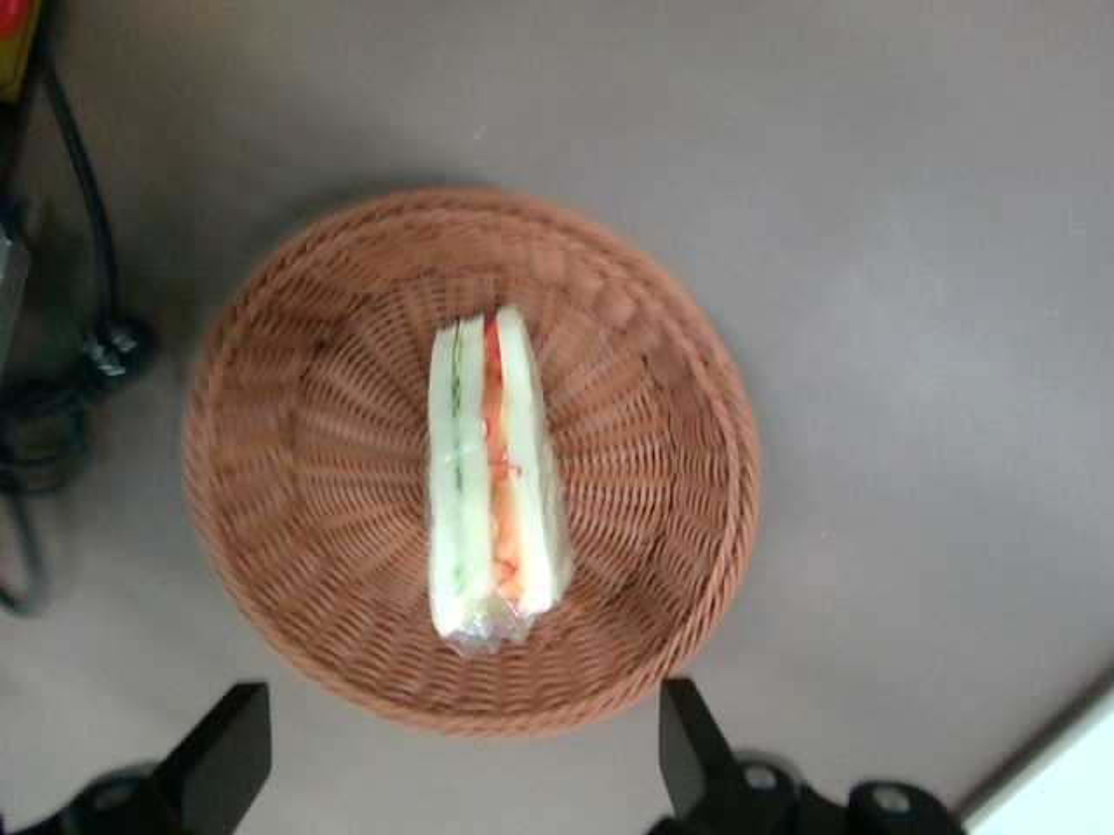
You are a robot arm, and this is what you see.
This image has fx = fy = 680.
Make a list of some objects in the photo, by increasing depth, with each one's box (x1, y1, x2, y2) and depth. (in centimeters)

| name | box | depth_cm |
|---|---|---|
| wrapped sandwich | [428, 308, 573, 652] | 26.8 |
| brown wicker basket | [185, 190, 759, 738] | 37.7 |

